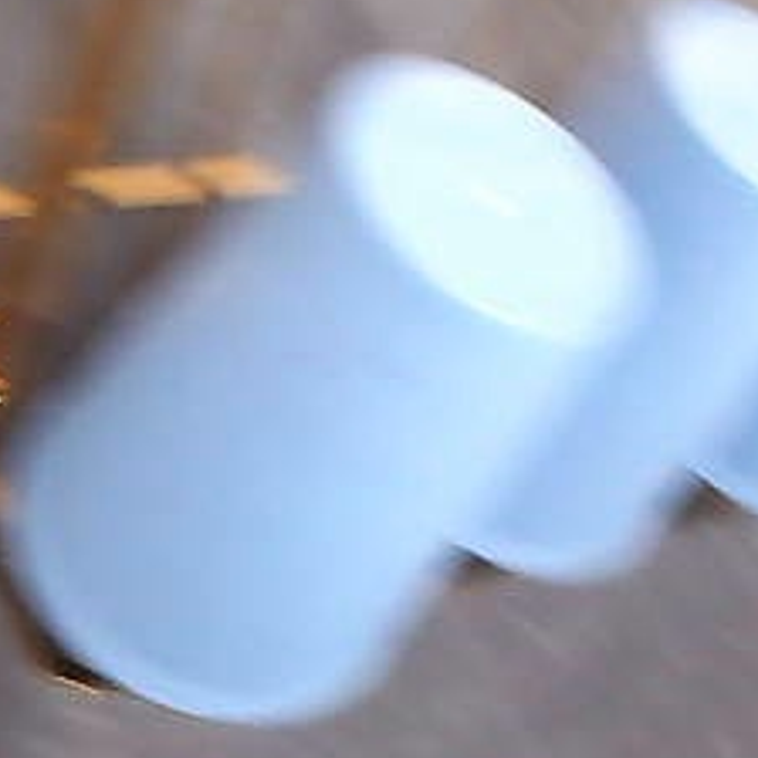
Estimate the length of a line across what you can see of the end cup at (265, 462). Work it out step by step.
Actual size: about 13.0 cm
Opposite edges: (105, 677), (533, 106)
Size in the image = sqrt((533 - 105)^2 + (677 - 106)^2) = 714 px
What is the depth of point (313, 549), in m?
0.26
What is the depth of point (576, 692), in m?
0.39
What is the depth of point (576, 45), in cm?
51.6
